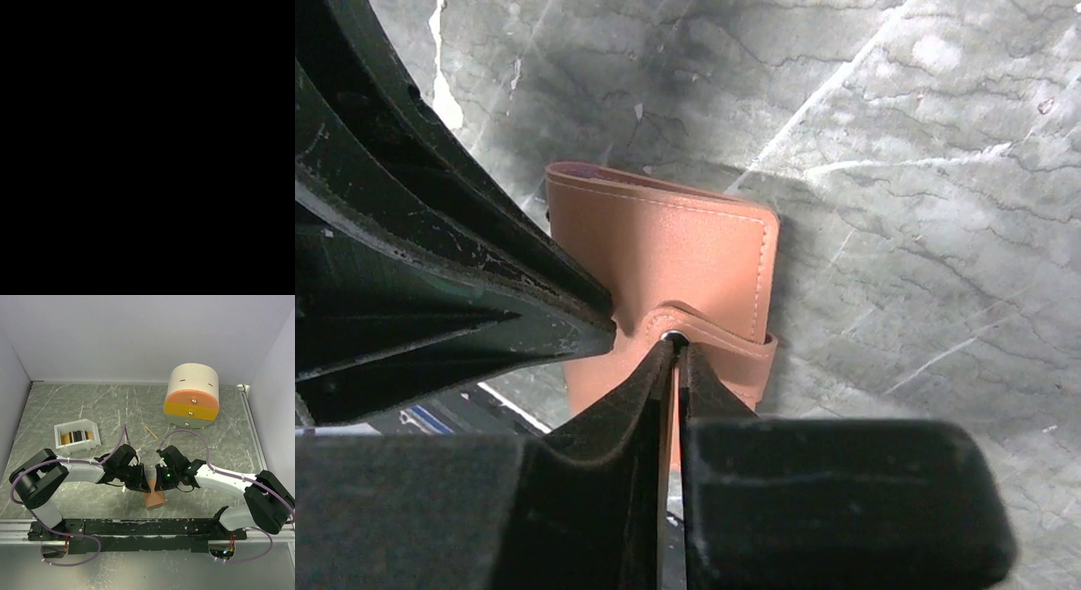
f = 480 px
Operator: how far is it the card holder at (665, 246) to the spot at (941, 356)
Use meters. Tell me briefly.
Robot: They're about 0.084 metres apart.
Operator: How far is the spot at (1060, 402) to the spot at (604, 142) (meters)? Tell me briefly.
Robot: I get 0.150 metres.
Operator: please estimate depth for the card holder at (665, 246)
Use meters. Tell me briefly.
Robot: Maybe 0.140 metres.
Operator: How far is the spot at (577, 168) from me, looking through this camera (meters)? Tell me briefly.
Robot: The camera is 0.157 metres from the spot at (577, 168).
